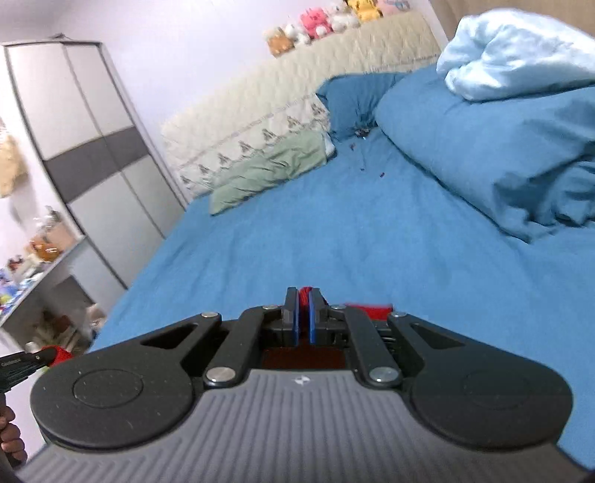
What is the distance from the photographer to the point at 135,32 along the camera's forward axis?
4.175ft

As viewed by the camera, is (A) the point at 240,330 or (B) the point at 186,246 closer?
(A) the point at 240,330

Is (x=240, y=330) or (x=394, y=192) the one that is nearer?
(x=240, y=330)

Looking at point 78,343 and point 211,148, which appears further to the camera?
point 211,148

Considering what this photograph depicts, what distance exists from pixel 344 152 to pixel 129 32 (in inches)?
69.93

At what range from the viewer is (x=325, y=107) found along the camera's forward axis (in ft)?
4.311

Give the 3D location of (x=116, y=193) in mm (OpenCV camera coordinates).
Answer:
(-1048, -228, 1307)

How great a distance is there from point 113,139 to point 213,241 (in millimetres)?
1122

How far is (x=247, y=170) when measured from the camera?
4.081 feet

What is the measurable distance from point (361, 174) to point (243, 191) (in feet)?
1.885

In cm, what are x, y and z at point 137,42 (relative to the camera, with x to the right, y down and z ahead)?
(-113.6, -132.6, 131.2)

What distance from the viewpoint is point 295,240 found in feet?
2.339

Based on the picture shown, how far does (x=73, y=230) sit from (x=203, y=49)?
4.182 ft

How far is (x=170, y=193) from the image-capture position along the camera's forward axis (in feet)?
5.908

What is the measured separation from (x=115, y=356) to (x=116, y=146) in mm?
1826

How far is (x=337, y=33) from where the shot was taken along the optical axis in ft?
3.866

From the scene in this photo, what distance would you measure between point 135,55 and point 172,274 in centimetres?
161.5

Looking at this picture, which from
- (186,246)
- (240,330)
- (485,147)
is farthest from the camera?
(186,246)

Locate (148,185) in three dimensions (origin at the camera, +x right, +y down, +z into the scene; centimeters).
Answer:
(-100.3, -31.5, 160.0)

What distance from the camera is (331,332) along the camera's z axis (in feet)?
0.296

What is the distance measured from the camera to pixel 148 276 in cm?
97.1

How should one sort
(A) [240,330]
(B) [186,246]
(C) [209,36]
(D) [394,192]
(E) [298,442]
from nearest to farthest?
(E) [298,442], (A) [240,330], (D) [394,192], (B) [186,246], (C) [209,36]

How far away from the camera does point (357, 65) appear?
1.204 m
